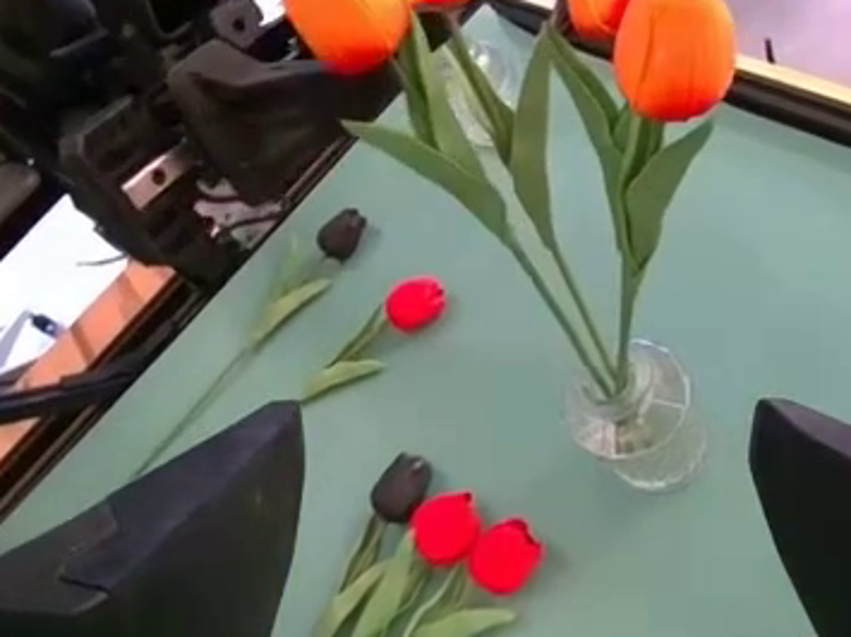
(1) If the yellow-and-red tulip at [677, 44] and the red tulip at [447, 523] were towed in a line straight toward the camera, would the red tulip at [447, 523] be in front?
(a) yes
(b) no
Solution: b
(2) Suppose a half-photo thumbnail must include the yellow-and-red tulip at [677, 44]. Which half, left or right, should it show?
(a) left
(b) right
Solution: b
(3) I want to add a text label beside the yellow-and-red tulip at [677, 44] on its side facing the gripper. Should it go to the right or left of the yellow-and-red tulip at [677, 44]?
(a) left
(b) right
Solution: a
(4) If the two objects were actually the same size, which would look smaller in the image, the red tulip at [447, 523] or the orange tulip at [346, 10]?
(a) the red tulip
(b) the orange tulip
Solution: a
(5) Treating the image as a 2D array with row 0 at the bottom, is the red tulip at [447, 523] in a higher-numbered row than the yellow-and-red tulip at [677, 44]?
(a) yes
(b) no
Solution: b
